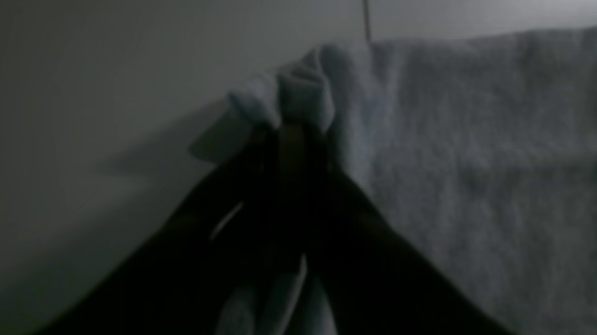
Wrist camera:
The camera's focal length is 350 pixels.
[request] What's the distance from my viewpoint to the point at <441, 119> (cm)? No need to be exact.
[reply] In this image, the depth of the point at <441, 119> is roughly 13cm.
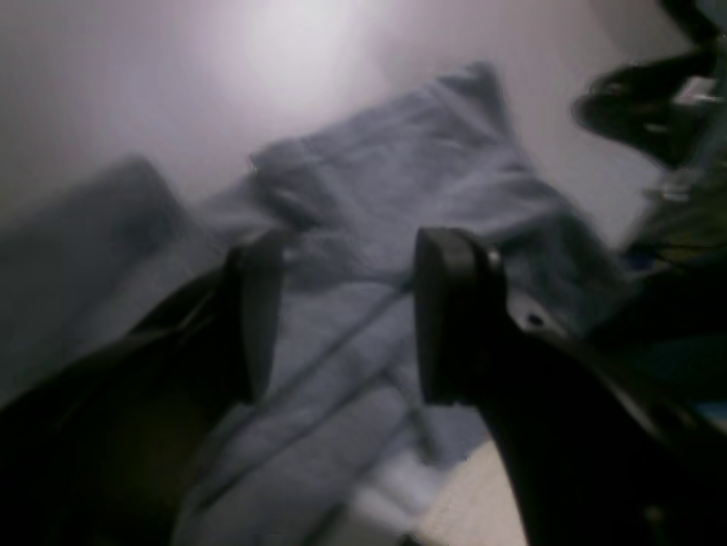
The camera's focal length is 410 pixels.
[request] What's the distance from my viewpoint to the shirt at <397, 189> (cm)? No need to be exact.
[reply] In this image, the depth of the shirt at <397, 189> is roughly 28cm.
